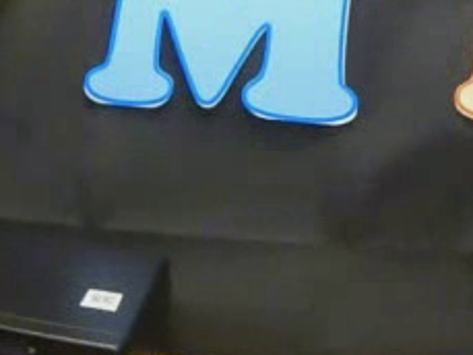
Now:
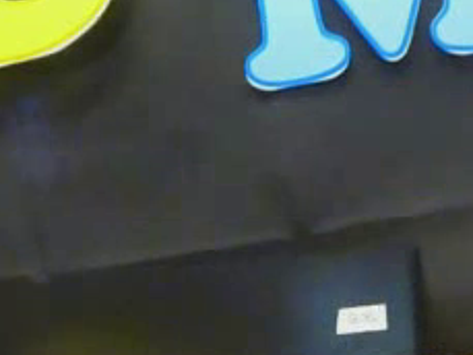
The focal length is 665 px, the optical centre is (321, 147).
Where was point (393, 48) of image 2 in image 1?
[207, 97]
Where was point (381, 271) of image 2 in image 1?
[134, 269]
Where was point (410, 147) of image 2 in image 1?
[190, 178]
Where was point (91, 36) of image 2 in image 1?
out of view
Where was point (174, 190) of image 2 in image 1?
out of view
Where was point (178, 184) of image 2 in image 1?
out of view
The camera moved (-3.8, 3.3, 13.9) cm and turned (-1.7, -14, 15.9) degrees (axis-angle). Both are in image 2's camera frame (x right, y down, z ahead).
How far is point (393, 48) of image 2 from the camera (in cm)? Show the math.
Same point in image 1: (207, 97)
Lens distortion: too large to triangulate
Depth ≈ 64.4 cm
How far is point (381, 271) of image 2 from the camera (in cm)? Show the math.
Same point in image 1: (134, 269)
Lens distortion: too large to triangulate
Depth ≈ 45.5 cm
